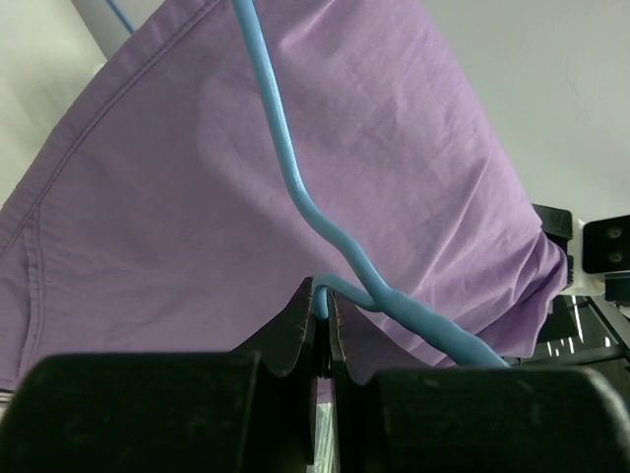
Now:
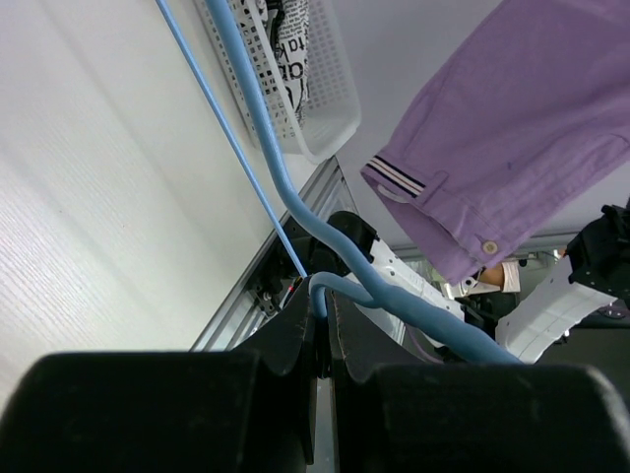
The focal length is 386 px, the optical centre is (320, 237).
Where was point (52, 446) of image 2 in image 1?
on the gripper
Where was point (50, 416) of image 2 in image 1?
on the gripper
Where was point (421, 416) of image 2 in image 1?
on the gripper
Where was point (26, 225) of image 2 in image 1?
out of view
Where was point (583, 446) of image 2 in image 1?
on the gripper
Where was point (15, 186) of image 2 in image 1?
out of view
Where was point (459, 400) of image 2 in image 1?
on the gripper
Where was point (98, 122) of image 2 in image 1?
out of view
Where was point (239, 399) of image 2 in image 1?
on the gripper
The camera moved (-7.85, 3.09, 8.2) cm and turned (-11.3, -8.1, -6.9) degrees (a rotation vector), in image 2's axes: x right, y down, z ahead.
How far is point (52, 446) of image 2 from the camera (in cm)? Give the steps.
In image 1: it moves with the camera, so can't triangulate
Depth ≈ 2.9 cm
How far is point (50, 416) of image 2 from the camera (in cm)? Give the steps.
In image 1: it moves with the camera, so can't triangulate
Depth ≈ 3.0 cm
